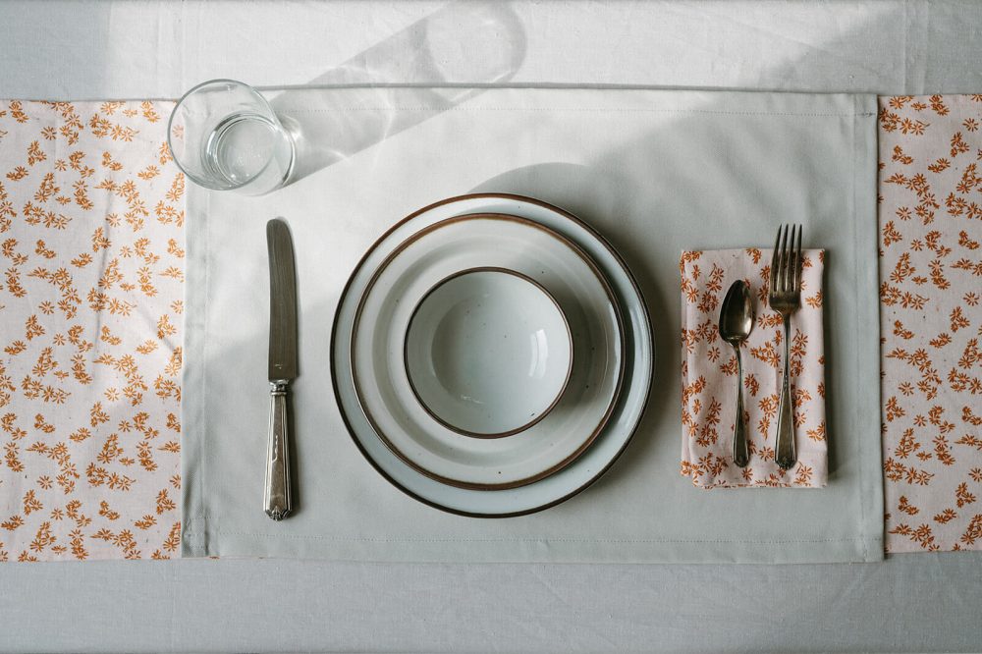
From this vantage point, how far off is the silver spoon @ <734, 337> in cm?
~60.1 cm.
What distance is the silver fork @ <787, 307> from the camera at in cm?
~60.1 cm.
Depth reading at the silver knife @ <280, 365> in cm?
~62.5 cm.
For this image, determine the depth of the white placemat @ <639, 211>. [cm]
~62.7 cm.
